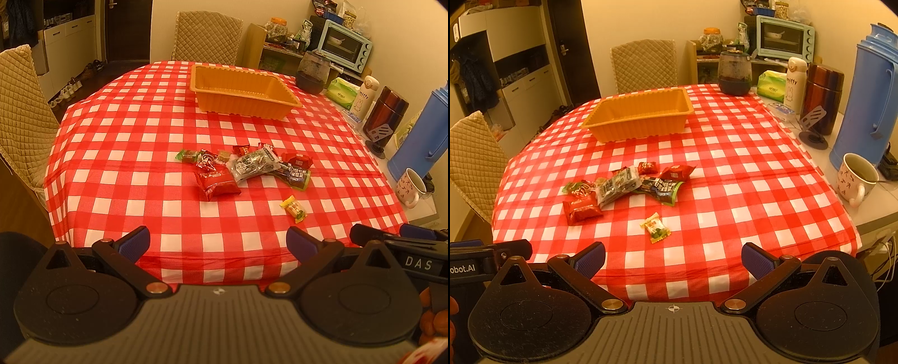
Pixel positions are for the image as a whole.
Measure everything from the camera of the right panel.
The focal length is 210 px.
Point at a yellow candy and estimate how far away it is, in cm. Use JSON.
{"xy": [655, 228], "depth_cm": 30.6}
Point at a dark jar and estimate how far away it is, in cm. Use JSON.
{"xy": [735, 73], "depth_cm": 62.2}
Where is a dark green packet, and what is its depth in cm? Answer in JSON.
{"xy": [662, 189], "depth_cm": 35.2}
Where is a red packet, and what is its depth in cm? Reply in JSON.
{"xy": [582, 208], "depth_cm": 32.9}
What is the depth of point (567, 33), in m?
2.189
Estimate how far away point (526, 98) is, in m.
1.964
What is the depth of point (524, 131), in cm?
202.3
